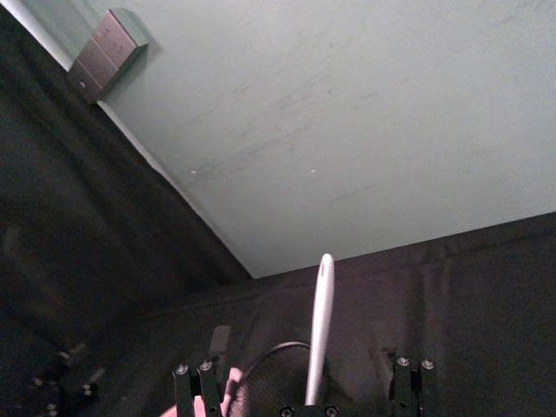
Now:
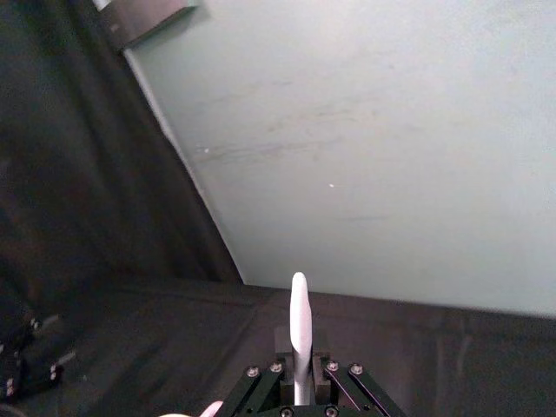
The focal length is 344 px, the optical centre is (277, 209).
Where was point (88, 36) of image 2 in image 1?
[61, 97]
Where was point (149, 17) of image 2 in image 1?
[109, 66]
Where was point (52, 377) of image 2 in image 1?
[87, 393]
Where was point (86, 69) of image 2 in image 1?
[66, 127]
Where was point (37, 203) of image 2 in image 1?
[51, 259]
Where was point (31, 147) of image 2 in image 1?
[34, 209]
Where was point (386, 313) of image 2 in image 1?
[376, 262]
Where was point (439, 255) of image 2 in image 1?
[432, 208]
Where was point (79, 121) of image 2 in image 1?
[71, 175]
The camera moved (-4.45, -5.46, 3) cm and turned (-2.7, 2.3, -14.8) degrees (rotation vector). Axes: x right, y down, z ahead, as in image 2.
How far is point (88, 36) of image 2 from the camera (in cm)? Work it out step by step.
Match in image 1: (61, 97)
Lens distortion: small
Without the rotation = (61, 97) rotated by (2.7, -2.3, 14.8) degrees = (77, 20)
Parallax in y = 20 - 36 = -16 px
Pixels from centre = 20 - 209 = -189 px
Depth = (focal length × move down - pixels from centre × move ahead) / parallax = (344 × (-5.46) - (-189) × 3) / (-16) = (-1878.24 - (-567)) / (-16) = -1311.24 / (-16) = 82.0 cm
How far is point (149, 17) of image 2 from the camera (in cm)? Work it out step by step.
Match in image 1: (109, 66)
Lens distortion: small
Without the rotation = (109, 66) rotated by (2.7, -2.3, 14.8) degrees = (134, 2)
Parallax in x = 134 - 149 = -15 px
Pixels from centre = 134 - 277 = -143 px
Depth = (focal length × move right - pixels from centre × move ahead) / parallax = (344 × (-4.45) - (-143) × 3) / (-15) = (-1530.8 - (-429)) / (-15) = -1101.8 / (-15) = 73.5 cm
